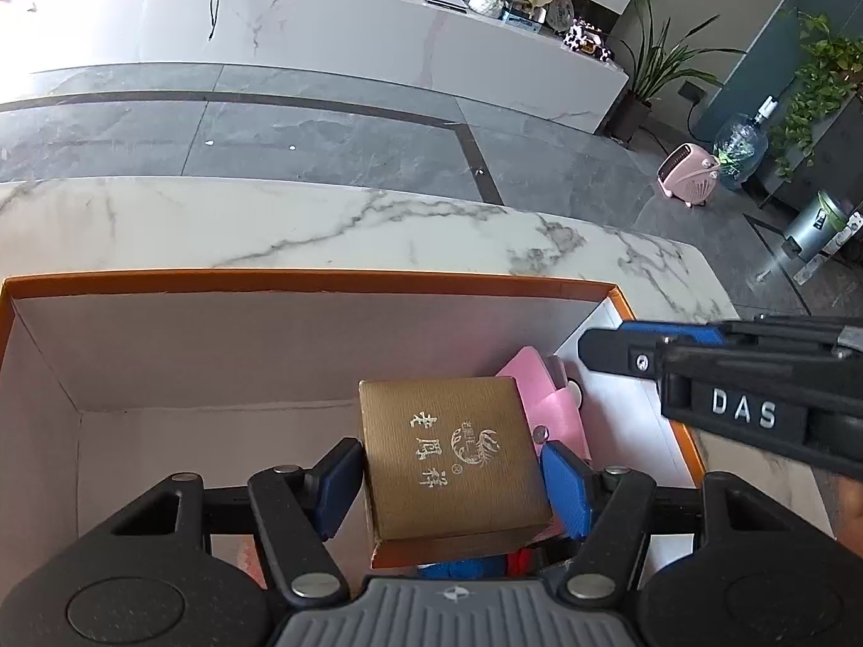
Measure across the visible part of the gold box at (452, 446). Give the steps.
Actual size ≈ 6.1 cm
Edge pixels: (444, 378), (466, 557)
Size in pixels = √((466 - 444)² + (557 - 378)²) = 180 px
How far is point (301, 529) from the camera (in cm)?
7.6
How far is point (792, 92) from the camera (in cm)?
179.7
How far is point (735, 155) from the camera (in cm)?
199.8
